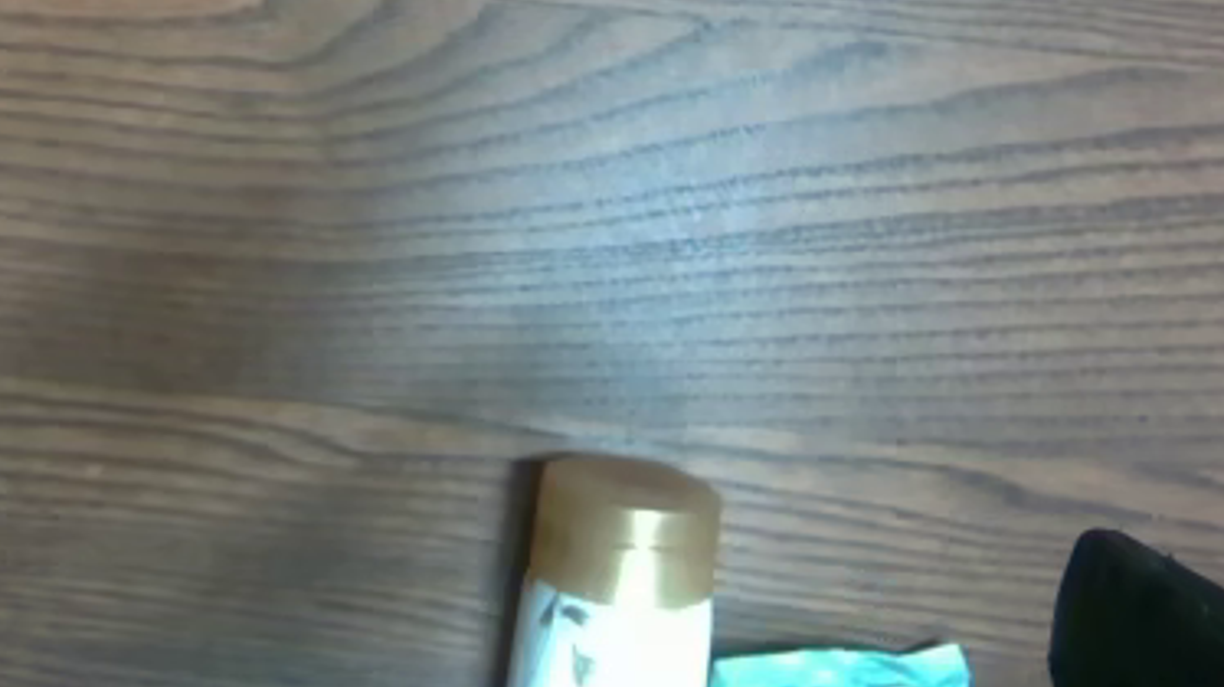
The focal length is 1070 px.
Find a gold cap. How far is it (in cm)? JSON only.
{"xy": [626, 518], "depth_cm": 26.0}
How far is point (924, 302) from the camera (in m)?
0.31
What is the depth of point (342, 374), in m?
0.30
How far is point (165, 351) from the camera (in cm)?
30.4
